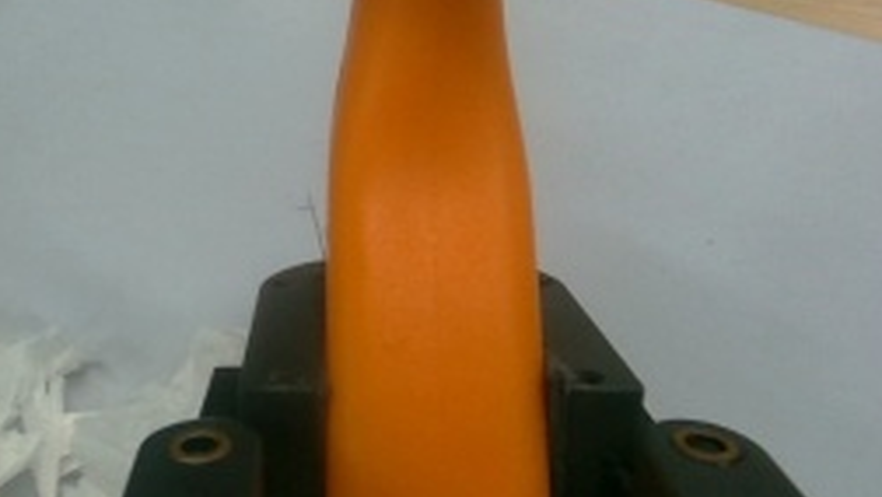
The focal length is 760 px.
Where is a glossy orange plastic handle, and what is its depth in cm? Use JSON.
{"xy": [439, 484], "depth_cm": 7.5}
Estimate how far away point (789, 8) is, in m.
0.288
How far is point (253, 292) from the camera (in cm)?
23.4
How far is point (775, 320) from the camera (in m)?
0.195
